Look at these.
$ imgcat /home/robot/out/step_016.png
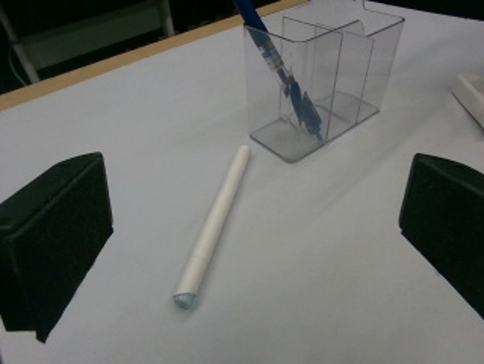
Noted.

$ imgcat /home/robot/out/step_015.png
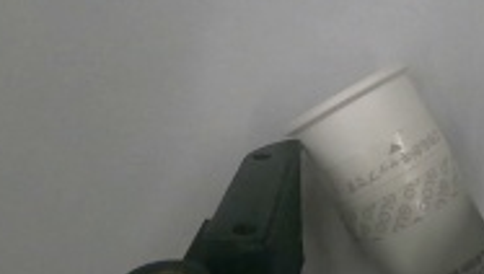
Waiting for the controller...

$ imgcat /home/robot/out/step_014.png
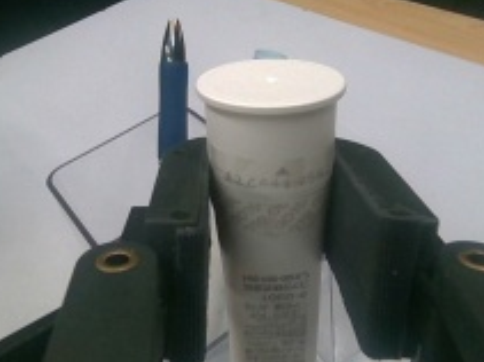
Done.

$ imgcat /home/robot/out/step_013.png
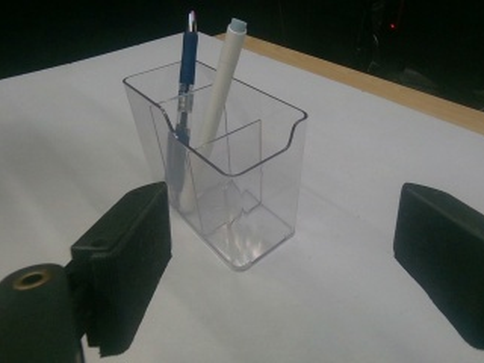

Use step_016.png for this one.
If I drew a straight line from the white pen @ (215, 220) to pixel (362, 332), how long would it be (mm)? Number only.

111

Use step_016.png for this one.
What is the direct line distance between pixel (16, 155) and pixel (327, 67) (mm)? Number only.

304

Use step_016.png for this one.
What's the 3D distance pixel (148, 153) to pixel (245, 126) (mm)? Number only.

98

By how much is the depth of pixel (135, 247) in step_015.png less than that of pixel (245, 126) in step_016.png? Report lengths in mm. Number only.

206

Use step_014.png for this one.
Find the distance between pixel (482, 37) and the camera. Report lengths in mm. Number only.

436

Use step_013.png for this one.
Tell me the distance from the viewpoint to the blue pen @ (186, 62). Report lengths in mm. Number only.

254

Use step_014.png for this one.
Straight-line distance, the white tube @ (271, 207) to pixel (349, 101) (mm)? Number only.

286

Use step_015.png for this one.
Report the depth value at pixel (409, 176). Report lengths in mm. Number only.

92

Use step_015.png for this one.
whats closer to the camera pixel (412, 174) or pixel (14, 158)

pixel (412, 174)

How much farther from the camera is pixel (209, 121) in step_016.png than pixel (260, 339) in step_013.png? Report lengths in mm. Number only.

147

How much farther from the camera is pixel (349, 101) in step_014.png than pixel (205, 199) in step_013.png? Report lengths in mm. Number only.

153

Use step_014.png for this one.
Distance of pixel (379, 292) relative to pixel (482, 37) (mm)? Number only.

429

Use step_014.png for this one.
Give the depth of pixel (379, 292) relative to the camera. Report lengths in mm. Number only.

78

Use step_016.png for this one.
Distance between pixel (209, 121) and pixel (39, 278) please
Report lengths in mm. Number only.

288

